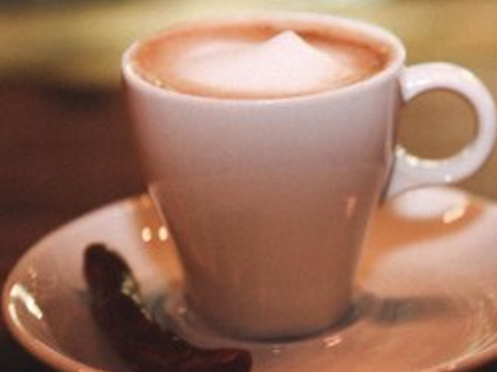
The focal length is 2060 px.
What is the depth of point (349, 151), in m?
0.52
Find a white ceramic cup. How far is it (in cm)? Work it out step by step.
Position in the image: (286, 177)
Endpoints: (178, 246), (471, 73)
Span in pixels = √((471 - 178)² + (246 - 73)²) = 340 px
Real span ≈ 8.6 cm
Depth = focal length × real span / span in pixels = 2060 × 8.6 / 340 = 52.1 cm
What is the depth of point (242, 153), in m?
0.50
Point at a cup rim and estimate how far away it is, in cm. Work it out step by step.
Position in the image: (276, 19)
Endpoints: (121, 63), (403, 47)
Span in pixels = √((403 - 121)² + (63 - 47)²) = 282 px
Real span ≈ 7.5 cm
Depth = focal length × real span / span in pixels = 2060 × 7.5 / 282 = 54.8 cm
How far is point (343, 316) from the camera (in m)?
0.54
